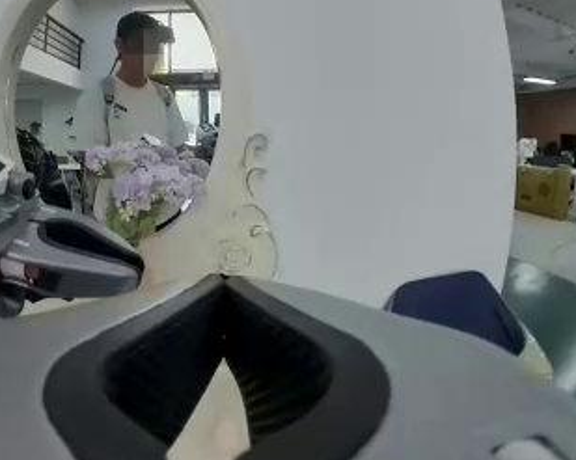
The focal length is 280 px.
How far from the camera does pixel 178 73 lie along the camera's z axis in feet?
1.366

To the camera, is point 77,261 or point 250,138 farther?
point 250,138

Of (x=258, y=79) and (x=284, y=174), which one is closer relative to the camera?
(x=258, y=79)

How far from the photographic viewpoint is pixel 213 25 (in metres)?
0.383

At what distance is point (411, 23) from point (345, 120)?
281mm

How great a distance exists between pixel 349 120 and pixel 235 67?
0.250m

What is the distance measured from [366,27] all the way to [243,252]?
513 millimetres

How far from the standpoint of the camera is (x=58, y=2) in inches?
11.98

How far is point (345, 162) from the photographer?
56.5 centimetres

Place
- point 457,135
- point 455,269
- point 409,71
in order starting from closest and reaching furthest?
point 409,71 → point 457,135 → point 455,269

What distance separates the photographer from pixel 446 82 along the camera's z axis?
0.573 m

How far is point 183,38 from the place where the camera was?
394mm

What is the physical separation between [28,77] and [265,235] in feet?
1.867

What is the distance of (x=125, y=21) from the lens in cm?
36.4

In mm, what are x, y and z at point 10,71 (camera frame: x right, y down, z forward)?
(-536, -273, 318)

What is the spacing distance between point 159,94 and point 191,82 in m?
0.063

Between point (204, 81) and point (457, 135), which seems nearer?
point (204, 81)

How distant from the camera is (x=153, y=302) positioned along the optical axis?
0.262ft

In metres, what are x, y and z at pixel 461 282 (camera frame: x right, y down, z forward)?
(0.439, 0.149, 0.716)

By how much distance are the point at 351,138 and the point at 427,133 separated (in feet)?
0.645

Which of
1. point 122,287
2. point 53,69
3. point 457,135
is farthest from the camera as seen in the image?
point 457,135

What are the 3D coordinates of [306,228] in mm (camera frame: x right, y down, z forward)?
(38, -3, 589)

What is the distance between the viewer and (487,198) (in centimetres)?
70.9
